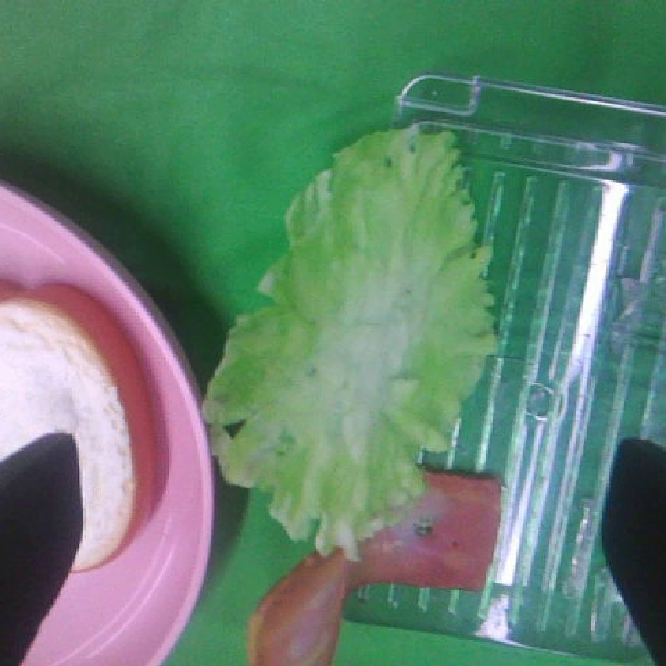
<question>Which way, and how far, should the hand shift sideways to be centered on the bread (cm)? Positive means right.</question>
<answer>-10.3</answer>
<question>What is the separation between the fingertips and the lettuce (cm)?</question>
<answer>6.2</answer>
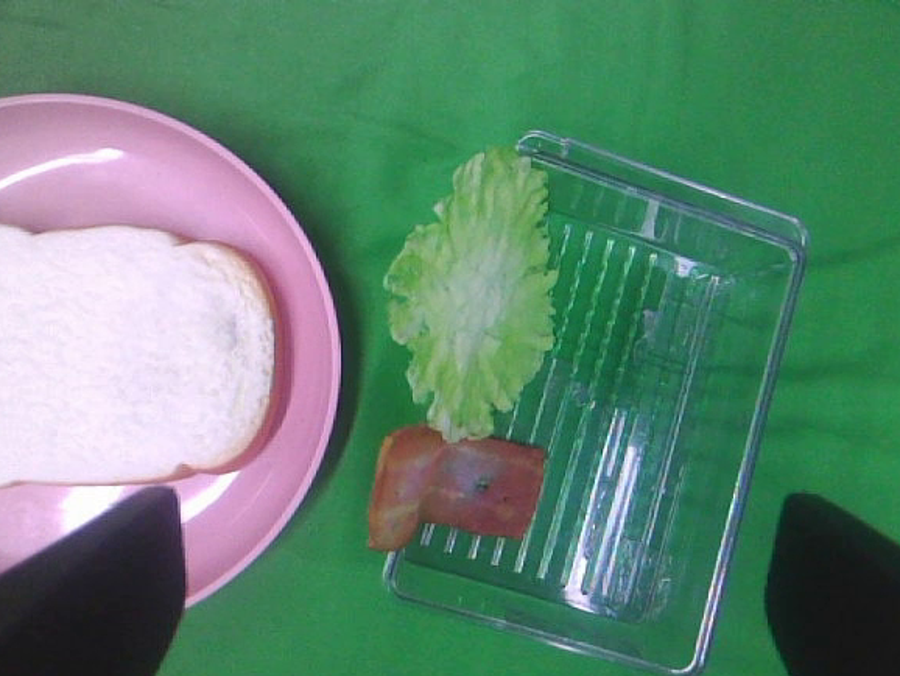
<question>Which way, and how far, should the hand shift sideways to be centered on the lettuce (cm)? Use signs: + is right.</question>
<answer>-0.1</answer>
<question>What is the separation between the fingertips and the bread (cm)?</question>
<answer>23.0</answer>
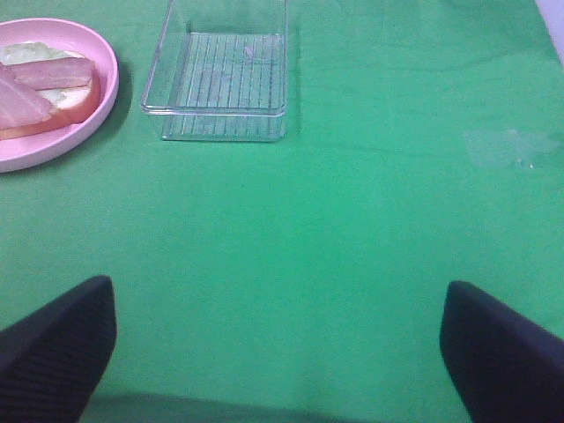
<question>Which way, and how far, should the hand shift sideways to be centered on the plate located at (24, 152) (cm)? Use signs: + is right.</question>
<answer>-23.4</answer>
